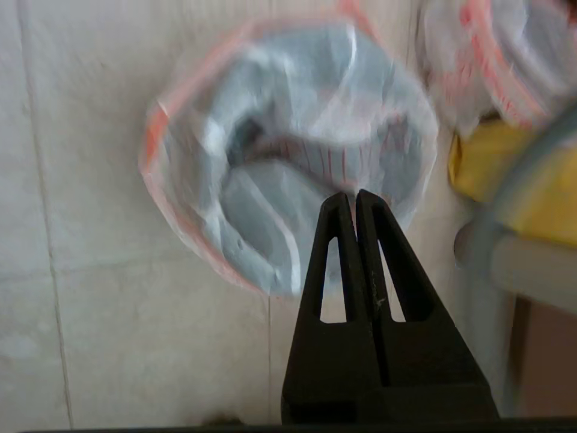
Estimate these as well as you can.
### Which has the lower depth value, pixel [109, 263] or pixel [246, 183]?
pixel [246, 183]

### What's the depth to pixel [172, 414] (m)? Roughly is fine. Digits only.
0.63

### Could you estimate how far pixel [158, 55] is from the camera (m)? Roughly is fine. Digits only.
0.53

### Checking: how far is pixel [172, 414] from pixel [158, 55] (m)? Roughly is fine. Digits only.
0.54

### Please identify which of pixel [276, 134] and pixel [160, 399] is nearest the camera.
pixel [276, 134]

### Estimate depth: pixel [526, 17]. [m] Roughly is fine. Digits only.
0.66

